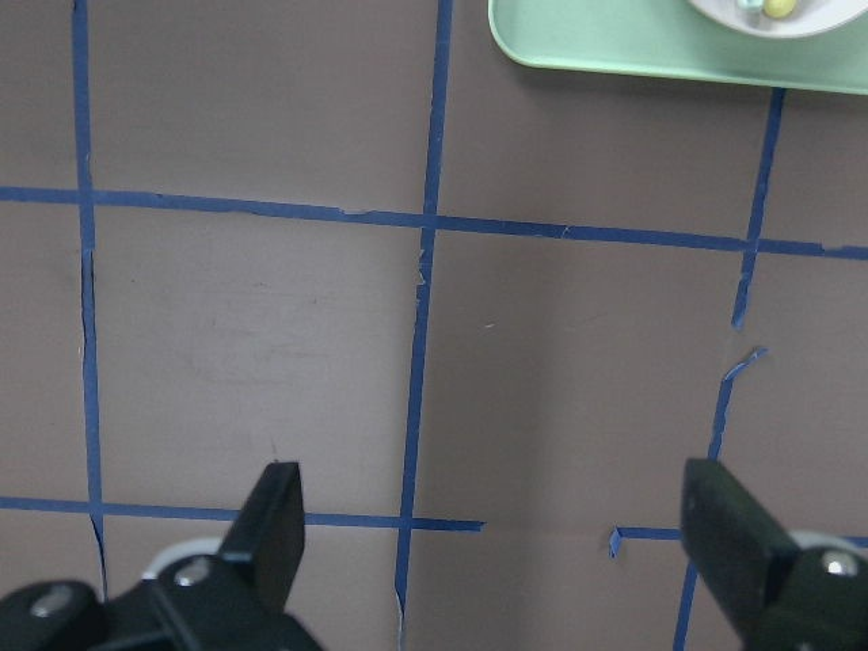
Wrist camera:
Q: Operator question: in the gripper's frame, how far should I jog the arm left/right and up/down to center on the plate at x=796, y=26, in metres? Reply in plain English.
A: Move the gripper 0.220m to the right and 0.180m up.
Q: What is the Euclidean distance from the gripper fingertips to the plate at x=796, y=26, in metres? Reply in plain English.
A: Distance from the fingertips to the plate at x=796, y=26: 0.427m.
